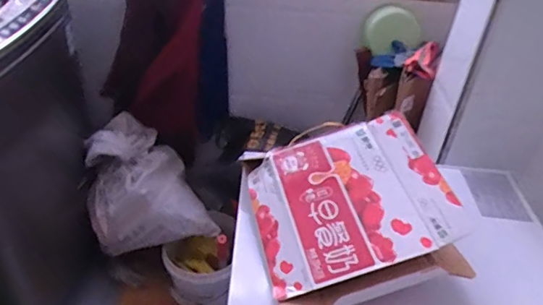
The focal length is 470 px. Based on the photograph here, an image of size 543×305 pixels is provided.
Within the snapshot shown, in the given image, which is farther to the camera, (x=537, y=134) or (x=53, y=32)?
(x=53, y=32)

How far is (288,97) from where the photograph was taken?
5.410 feet

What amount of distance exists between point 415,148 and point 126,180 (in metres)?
0.987

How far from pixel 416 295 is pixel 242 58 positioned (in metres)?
1.107

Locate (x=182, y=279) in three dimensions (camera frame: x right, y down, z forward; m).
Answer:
(-0.290, 0.412, 1.519)

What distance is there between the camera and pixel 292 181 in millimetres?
783

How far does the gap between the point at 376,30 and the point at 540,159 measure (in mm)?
569

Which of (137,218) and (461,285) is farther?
(137,218)

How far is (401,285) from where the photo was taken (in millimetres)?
623

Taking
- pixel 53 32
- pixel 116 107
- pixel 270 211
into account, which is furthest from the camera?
pixel 116 107

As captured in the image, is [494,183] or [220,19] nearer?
[494,183]

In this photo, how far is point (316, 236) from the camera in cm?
69.6

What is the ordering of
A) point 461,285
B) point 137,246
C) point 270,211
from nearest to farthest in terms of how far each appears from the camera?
point 461,285 → point 270,211 → point 137,246

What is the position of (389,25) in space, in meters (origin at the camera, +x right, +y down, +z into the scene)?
(0.336, -0.363, 1.337)

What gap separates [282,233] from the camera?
0.728 metres

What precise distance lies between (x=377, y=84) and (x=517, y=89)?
0.368 m

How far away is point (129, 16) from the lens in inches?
58.13

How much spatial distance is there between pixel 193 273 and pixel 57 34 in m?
0.845

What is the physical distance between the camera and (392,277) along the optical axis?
0.619 meters

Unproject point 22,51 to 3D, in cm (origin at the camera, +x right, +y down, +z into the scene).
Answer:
(-65.0, -26.3, 122.1)

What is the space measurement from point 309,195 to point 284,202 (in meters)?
0.042

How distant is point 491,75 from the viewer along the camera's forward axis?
918mm

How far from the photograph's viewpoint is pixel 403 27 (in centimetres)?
135.1
